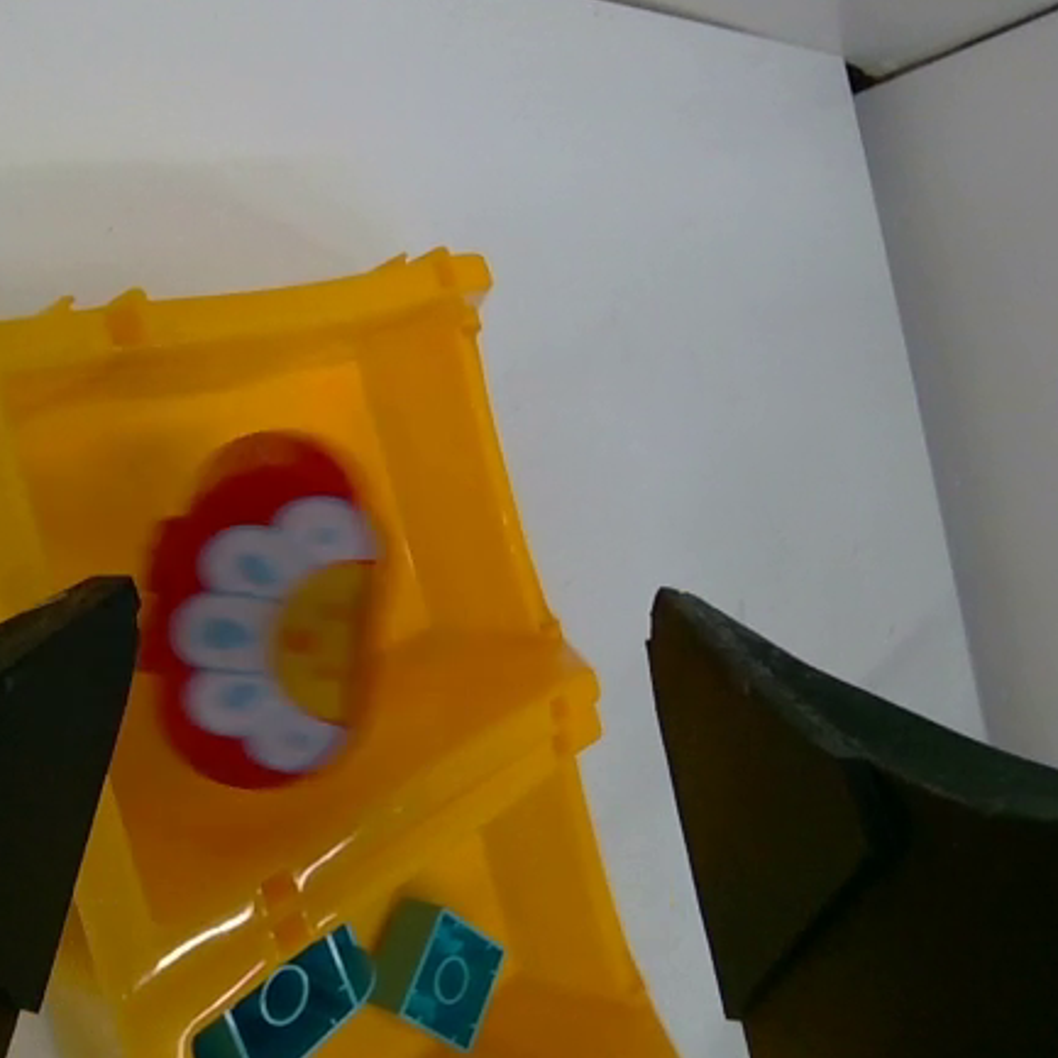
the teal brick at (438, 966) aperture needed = 1.5 in
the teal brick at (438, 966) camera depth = 10.9 in
